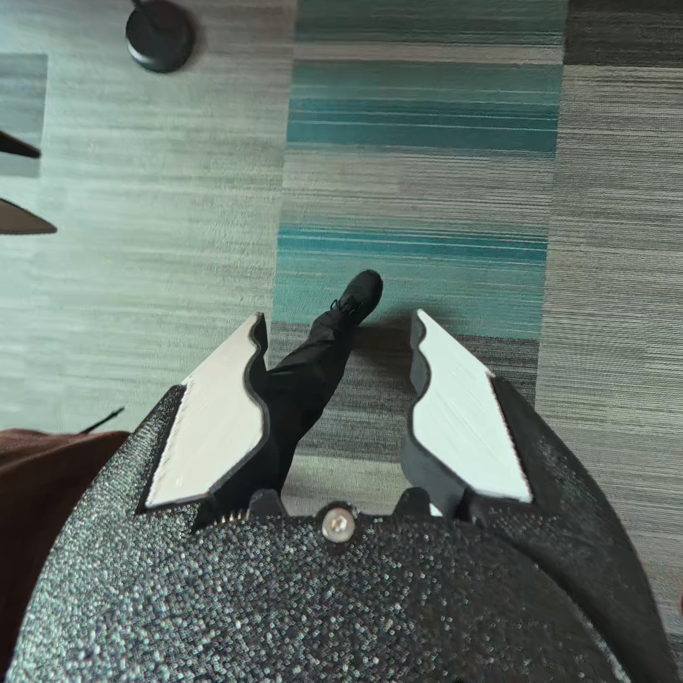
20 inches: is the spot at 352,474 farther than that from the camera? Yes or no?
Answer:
yes
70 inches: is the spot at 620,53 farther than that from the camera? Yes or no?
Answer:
no
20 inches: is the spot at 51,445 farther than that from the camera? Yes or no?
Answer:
no
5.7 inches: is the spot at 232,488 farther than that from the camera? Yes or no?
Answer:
no
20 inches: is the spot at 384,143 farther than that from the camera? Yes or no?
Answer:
yes
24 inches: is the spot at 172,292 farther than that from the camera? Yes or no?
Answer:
yes
